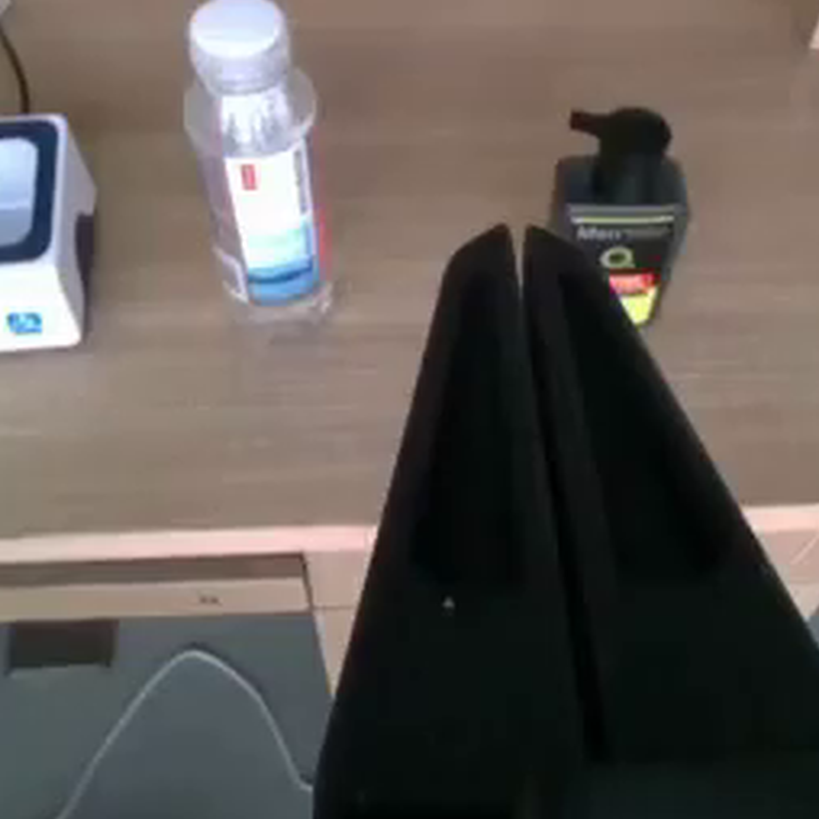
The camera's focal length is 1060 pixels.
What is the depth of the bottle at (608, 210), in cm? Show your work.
True span ≈ 6.6 cm
Edges: (553, 199), (686, 226)
Apparent span = sqrt((686 - 553)^2 + (226 - 199)^2) = 136 px
Distance from the camera = focal length * true span / apparent span = 1060 * 6.6 / 136 = 51.4 cm
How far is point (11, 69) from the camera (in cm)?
68.3
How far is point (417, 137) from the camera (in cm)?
66.9
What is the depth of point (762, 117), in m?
0.69
